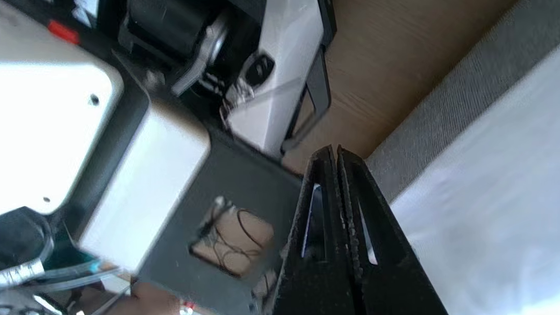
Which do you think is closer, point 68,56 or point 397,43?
point 68,56

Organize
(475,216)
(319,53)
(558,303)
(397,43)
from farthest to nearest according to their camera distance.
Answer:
(397,43)
(319,53)
(475,216)
(558,303)

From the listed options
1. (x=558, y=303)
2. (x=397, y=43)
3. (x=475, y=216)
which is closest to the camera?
(x=558, y=303)

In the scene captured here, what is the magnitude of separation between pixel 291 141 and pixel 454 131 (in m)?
0.289

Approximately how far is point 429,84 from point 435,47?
0.081 meters

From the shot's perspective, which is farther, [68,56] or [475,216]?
[475,216]

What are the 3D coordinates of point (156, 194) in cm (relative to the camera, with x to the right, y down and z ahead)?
(-9.7, 2.9, 26.8)

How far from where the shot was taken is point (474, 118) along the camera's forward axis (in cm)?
41.1

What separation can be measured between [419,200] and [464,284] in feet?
0.497

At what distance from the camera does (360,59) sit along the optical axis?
735 millimetres

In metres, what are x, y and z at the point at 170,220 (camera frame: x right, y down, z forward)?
(-0.089, 0.052, 0.276)

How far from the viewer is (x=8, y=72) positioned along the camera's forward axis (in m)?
0.182

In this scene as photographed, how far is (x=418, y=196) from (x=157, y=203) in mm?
346

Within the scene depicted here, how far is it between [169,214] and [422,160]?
0.376 m

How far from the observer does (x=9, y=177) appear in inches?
9.65

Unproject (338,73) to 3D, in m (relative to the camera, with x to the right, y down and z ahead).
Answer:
(0.136, -0.196, 0.777)

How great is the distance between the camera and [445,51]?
0.649 meters

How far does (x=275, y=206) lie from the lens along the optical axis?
0.279 metres

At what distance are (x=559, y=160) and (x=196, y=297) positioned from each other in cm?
34.3

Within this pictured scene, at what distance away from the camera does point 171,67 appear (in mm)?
598

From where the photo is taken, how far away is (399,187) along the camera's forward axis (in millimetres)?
520

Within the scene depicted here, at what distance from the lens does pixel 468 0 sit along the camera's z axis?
584mm
